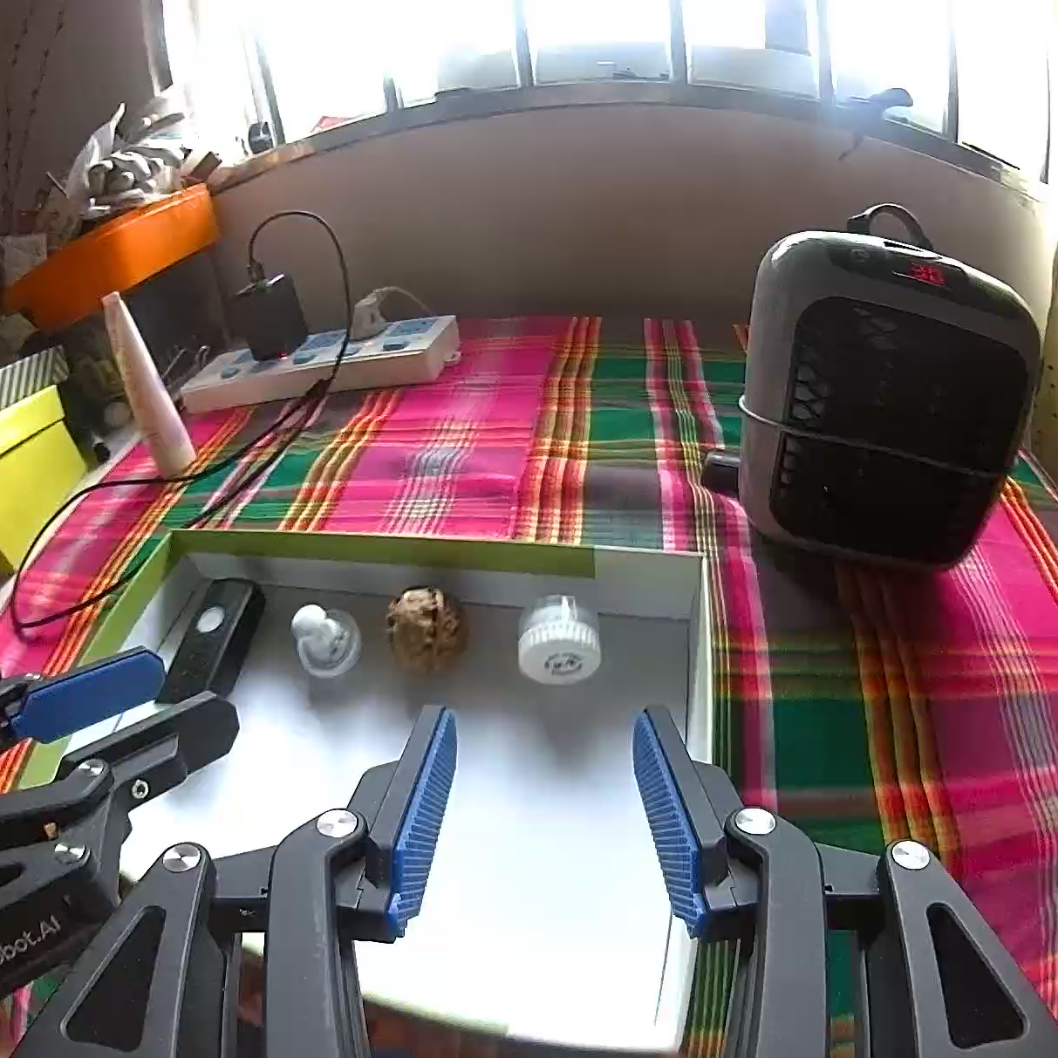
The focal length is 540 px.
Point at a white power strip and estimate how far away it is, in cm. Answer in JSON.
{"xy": [322, 363], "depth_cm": 35.5}
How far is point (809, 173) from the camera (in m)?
0.329
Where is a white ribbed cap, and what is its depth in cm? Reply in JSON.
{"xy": [559, 651], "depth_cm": 16.6}
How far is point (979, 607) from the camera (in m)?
0.183
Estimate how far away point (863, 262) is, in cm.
12.6
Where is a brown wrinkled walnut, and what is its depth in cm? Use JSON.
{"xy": [426, 629], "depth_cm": 17.4}
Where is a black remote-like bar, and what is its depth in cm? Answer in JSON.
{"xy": [213, 646], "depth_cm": 18.0}
